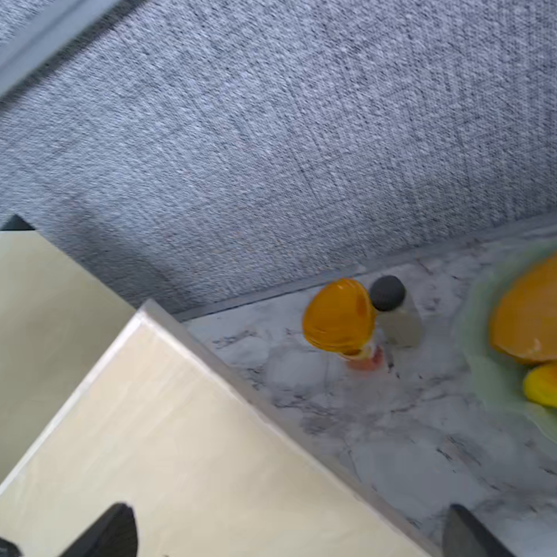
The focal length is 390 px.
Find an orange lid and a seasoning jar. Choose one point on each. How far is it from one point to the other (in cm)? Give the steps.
Orange lid: at (338, 317), depth ~ 48.4 cm
Seasoning jar: at (400, 319), depth ~ 49.5 cm
Difference across the image ~ 8.1 cm
Depth difference = 49.5 - 48.4 = 1.1 cm
Straight-line distance = sqrt(difference across the image**2 + depth difference**2) = sqrt(8.1**2 + 1.1**2) = 8.2 cm
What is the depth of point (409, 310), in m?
0.498
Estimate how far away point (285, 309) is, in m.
0.699
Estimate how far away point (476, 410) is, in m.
0.456
